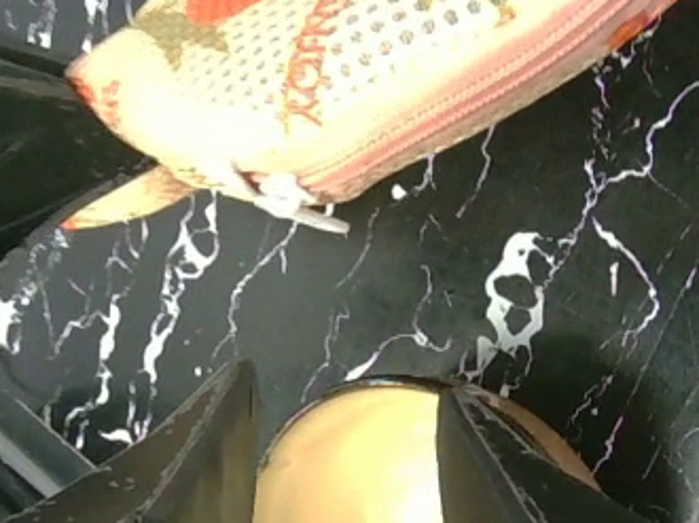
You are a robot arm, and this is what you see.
At what distance from the camera does the spot at (56, 185) appear?
Approximately 7.3 in
Work out how much farther the spot at (183, 301) lies from the camera than the spot at (437, 47) does.
Approximately 11.0 in
Of the spot at (274, 289) and the spot at (695, 176), which is a longer way from the camera?
The spot at (274, 289)
